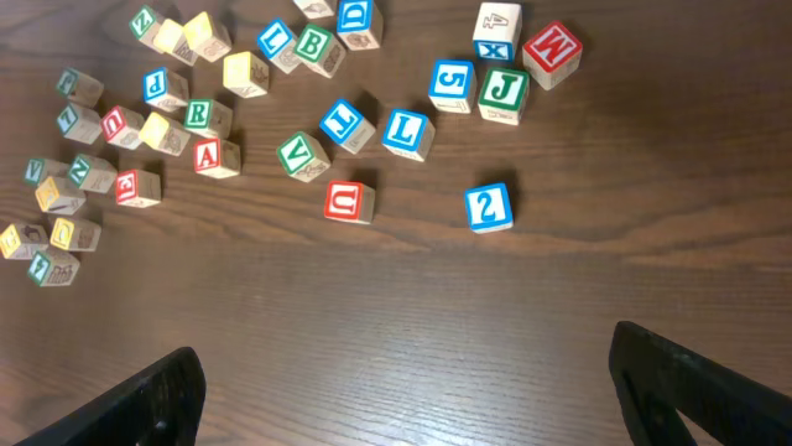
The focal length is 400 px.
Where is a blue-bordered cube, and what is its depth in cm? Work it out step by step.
Pixel: (452, 88)
Edges: (451, 112), (455, 61)
Apparent span = √((455 - 451)² + (112 - 61)²) = 51 px
True span ≈ 3.8 cm
Distance from the camera = focal length · true span / apparent span = 400 · 3.8 / 51 = 29.8 cm
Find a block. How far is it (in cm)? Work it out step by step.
Pixel: (553, 48)
Edges: (536, 34), (568, 75)
Apparent span = √((568 - 536)² + (75 - 34)²) = 52 px
True span ≈ 3.8 cm
Distance from the camera = focal length · true span / apparent span = 400 · 3.8 / 52 = 29.2 cm
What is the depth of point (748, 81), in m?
0.268
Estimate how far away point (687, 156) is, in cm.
27.5
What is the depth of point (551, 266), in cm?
29.5
